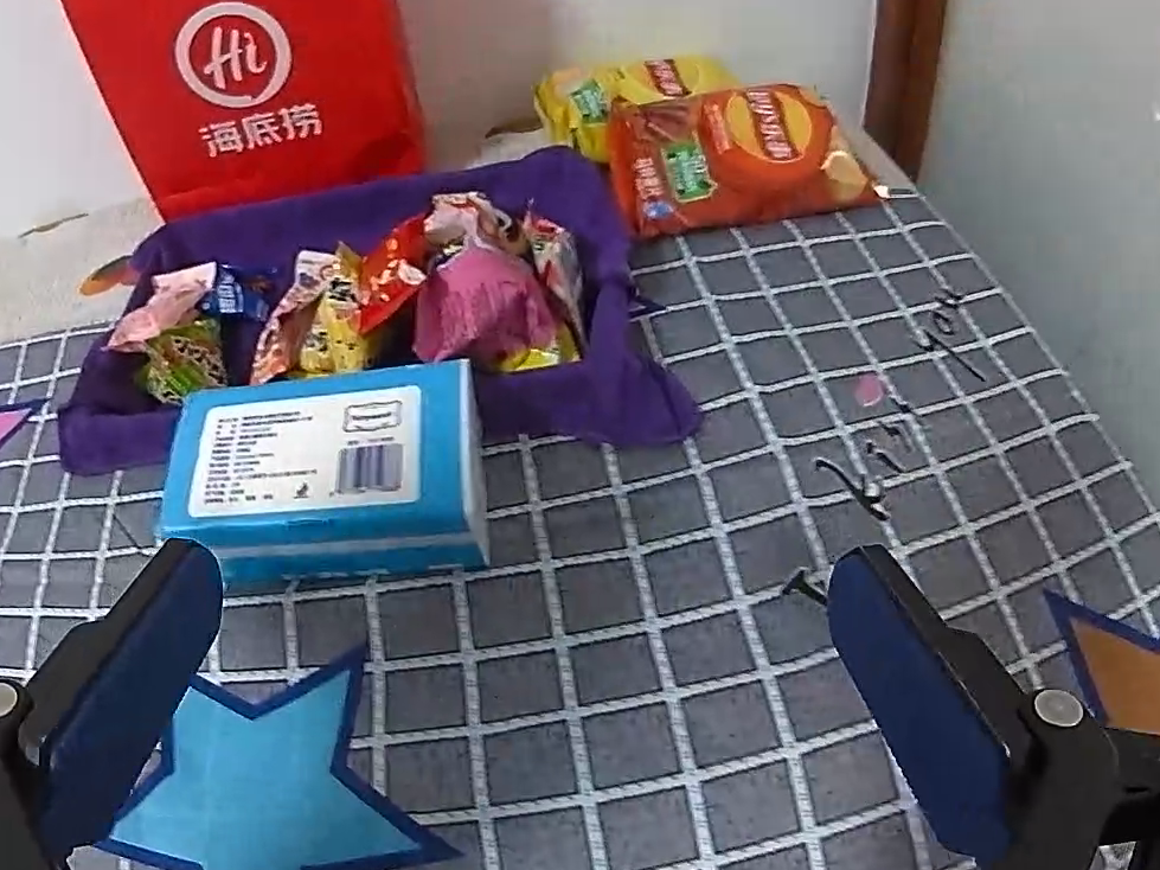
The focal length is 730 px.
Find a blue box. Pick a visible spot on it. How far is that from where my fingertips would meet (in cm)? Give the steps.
Where the fingertips would meet: pixel (533, 539), depth ≈ 12.9 cm
Blue box: pixel (357, 472), depth ≈ 31.5 cm
Ahead = object depth - fingertip depth = 31.5 - 12.9 = 18.6 cm
Right of the fingertips ≈ -7.7 cm
Down from the fingertips ≈ 2.3 cm
Total distance = √(ahead² + right² + down²) = √(18.6² + (-7.7)² + 2.3²) = 20.3 cm
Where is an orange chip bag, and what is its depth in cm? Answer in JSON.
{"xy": [725, 155], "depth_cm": 47.8}
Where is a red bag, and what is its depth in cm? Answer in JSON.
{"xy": [231, 11], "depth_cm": 42.6}
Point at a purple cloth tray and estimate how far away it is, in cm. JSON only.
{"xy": [614, 396], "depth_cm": 37.5}
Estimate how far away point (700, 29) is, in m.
0.617
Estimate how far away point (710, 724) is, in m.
0.266
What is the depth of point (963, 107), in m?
0.579
